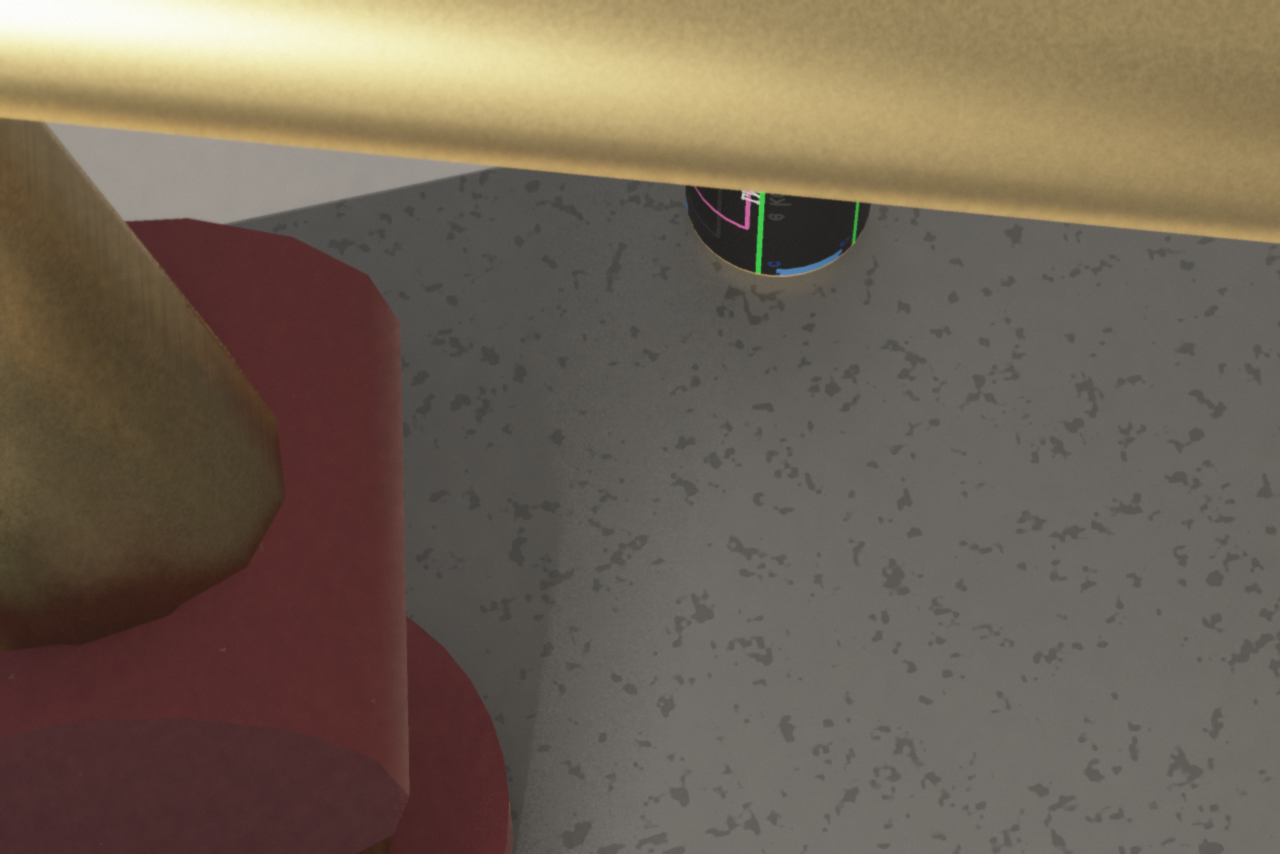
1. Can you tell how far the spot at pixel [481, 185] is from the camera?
939 millimeters
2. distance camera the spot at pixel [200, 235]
664 millimeters
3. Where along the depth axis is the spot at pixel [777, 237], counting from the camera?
900 millimeters
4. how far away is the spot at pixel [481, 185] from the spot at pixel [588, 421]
82 millimeters
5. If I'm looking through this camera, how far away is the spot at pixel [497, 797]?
820 millimeters
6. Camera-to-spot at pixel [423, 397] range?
909 millimeters
